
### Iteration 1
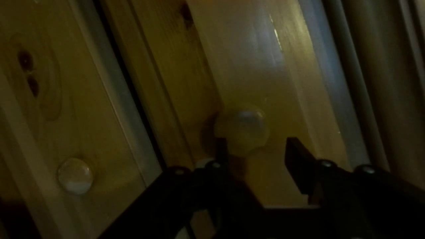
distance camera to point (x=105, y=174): 29.3 cm
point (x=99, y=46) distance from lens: 27.1 cm
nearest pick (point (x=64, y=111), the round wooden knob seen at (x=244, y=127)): the round wooden knob seen at (x=244, y=127)

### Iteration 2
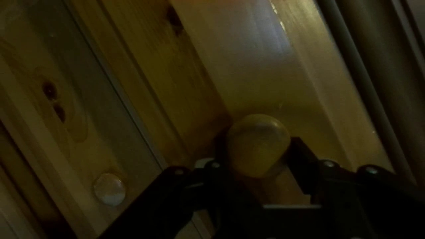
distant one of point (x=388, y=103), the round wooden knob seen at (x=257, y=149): point (x=388, y=103)
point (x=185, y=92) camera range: 17.7 cm
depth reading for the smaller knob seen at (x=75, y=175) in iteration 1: 28.2 cm
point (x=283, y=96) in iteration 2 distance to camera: 17.0 cm
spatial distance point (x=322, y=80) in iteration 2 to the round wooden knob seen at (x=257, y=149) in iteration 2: 6.7 cm
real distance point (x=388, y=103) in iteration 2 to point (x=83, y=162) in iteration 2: 36.6 cm
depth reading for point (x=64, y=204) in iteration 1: 30.7 cm
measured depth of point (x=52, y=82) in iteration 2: 30.8 cm
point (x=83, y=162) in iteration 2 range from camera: 32.4 cm
